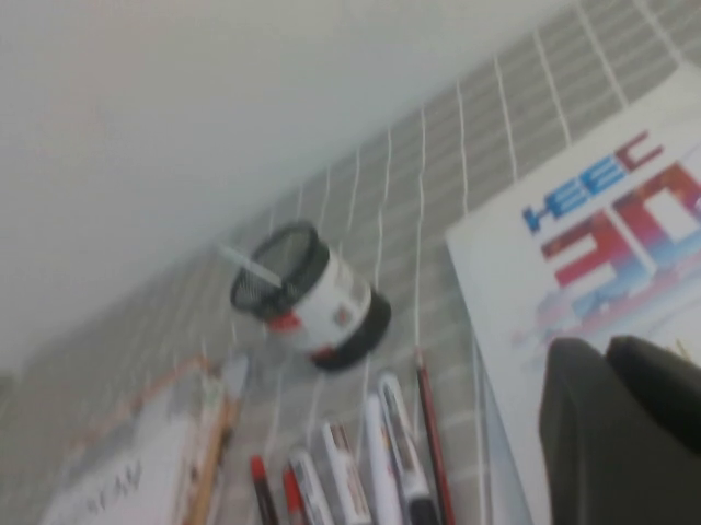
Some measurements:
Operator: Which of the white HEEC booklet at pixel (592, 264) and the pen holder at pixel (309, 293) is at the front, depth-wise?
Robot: The white HEEC booklet.
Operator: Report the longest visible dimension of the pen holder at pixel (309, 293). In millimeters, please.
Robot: 124 mm.
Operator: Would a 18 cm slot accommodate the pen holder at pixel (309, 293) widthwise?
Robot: Yes.
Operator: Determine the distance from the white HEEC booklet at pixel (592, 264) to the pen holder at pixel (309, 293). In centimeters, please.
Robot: 20.0 cm.
